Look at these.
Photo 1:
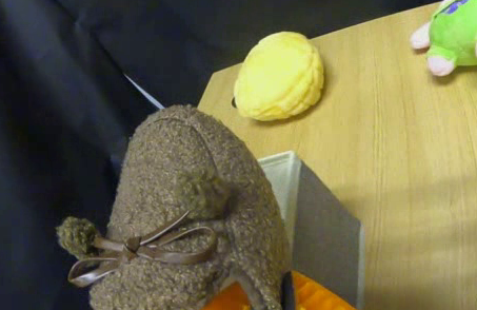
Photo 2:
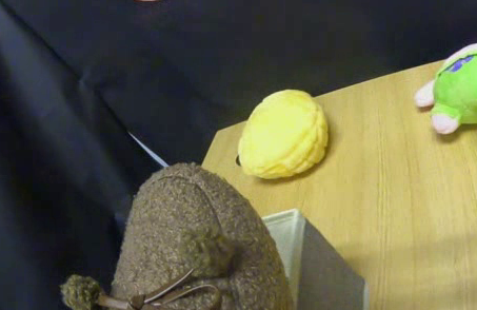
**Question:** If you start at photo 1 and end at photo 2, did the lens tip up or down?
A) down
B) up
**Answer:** B)

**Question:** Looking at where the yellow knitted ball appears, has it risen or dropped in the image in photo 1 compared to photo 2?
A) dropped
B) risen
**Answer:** B)

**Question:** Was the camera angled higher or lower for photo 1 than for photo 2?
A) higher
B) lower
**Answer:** B)

